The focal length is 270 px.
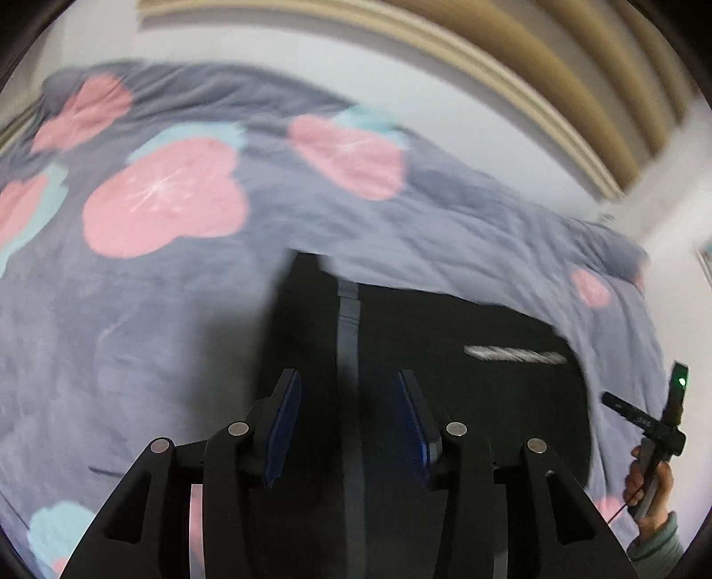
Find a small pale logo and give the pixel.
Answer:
[514,355]

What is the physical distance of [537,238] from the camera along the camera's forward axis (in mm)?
544

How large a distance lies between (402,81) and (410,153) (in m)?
0.174

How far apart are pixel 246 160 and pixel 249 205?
91mm

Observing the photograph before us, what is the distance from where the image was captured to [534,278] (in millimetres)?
482

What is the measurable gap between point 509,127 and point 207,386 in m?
0.746

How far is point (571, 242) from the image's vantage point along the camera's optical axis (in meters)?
0.578

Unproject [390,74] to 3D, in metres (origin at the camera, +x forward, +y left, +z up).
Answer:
(0.406, -0.077, 0.459)

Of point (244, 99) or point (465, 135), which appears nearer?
point (244, 99)

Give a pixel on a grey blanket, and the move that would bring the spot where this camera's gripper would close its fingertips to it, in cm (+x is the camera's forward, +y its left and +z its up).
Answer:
[156,312], offset (7.4, 17.6, 2.7)

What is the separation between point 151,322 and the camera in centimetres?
19.8

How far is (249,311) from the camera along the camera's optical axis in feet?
0.809

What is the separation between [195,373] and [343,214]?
26.3 cm

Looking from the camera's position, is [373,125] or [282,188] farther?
[373,125]

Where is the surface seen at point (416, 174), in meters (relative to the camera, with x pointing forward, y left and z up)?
(0.449, -0.116, 0.233)

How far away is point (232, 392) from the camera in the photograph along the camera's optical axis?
0.210 meters

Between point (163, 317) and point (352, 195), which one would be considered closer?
point (163, 317)

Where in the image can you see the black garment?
(445, 356)

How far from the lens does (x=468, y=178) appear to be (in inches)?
19.59

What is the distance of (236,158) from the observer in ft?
1.054
